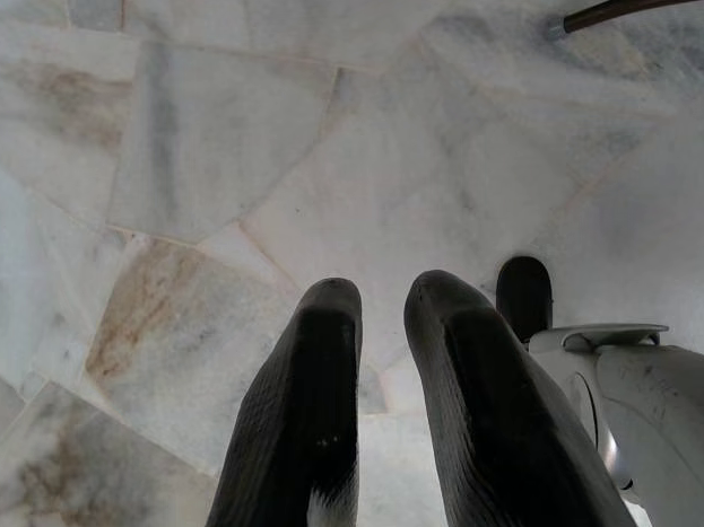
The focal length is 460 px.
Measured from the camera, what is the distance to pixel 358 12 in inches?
26.92

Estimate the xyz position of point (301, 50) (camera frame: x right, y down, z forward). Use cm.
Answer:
(-7.8, -32.6, 70.1)

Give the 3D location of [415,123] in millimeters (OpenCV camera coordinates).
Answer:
(91, -203, 668)

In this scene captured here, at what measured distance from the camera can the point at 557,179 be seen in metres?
0.633

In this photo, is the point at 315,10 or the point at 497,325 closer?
the point at 497,325

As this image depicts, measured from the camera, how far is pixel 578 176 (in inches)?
24.76

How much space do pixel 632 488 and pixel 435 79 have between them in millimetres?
566

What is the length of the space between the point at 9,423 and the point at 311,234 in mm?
639

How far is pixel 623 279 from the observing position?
620mm

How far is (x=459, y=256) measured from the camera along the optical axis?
2.151 feet

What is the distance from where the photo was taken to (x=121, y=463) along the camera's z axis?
763mm

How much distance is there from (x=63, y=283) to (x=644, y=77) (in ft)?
3.110

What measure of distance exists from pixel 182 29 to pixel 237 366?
0.549 m

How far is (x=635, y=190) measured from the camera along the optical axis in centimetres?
61.7

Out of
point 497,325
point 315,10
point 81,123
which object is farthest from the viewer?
point 81,123

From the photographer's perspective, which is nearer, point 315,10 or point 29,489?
point 315,10

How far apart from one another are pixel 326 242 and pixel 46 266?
0.501 meters

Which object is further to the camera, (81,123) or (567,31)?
(81,123)

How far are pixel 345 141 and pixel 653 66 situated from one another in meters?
0.430

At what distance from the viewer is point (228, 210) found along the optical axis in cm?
72.2

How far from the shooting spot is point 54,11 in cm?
80.8

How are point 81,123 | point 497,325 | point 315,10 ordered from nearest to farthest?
point 497,325, point 315,10, point 81,123

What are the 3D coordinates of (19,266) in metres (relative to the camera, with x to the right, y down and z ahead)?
(-0.584, 0.006, 0.807)
